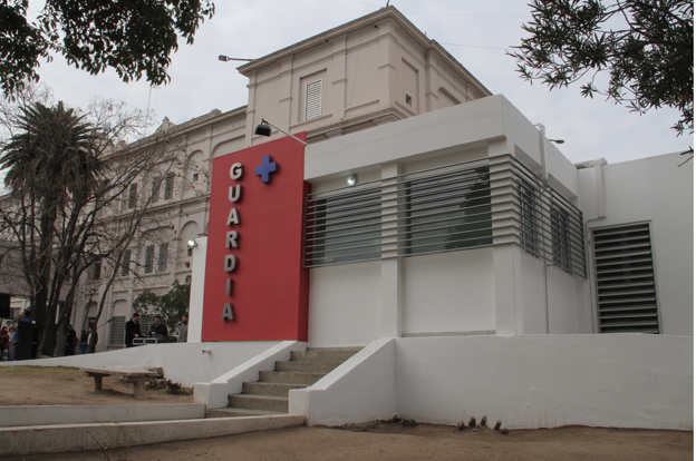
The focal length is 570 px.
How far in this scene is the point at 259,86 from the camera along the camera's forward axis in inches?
1200

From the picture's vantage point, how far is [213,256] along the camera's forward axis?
12625 millimetres

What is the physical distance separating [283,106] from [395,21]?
22.4ft

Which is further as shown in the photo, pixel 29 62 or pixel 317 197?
pixel 317 197

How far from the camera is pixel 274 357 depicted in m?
10.0

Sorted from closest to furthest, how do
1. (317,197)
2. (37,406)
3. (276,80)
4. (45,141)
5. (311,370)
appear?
(37,406)
(311,370)
(317,197)
(45,141)
(276,80)

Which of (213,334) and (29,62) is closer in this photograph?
(29,62)

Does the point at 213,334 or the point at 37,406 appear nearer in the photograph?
the point at 37,406

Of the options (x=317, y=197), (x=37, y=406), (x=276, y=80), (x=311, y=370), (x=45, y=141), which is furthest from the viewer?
(x=276, y=80)

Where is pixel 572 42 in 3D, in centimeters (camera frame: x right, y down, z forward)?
(237, -198, 602)

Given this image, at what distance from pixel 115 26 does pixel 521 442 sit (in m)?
7.02

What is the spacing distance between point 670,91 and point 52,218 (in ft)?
66.6

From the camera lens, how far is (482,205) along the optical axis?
30.2 feet

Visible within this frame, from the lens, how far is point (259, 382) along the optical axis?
31.0 ft

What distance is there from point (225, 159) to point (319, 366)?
19.1ft

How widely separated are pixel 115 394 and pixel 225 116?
24.6 meters

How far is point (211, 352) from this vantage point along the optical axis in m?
11.9

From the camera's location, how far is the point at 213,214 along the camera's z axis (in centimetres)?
1297

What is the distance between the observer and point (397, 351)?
355 inches

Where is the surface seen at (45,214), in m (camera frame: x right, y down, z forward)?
(-10.79, -0.58, 20.33)

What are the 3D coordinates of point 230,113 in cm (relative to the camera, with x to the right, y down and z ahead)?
(-675, -675, 3272)

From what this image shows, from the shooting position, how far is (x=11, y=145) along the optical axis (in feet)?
71.1

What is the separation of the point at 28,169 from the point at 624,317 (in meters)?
20.3
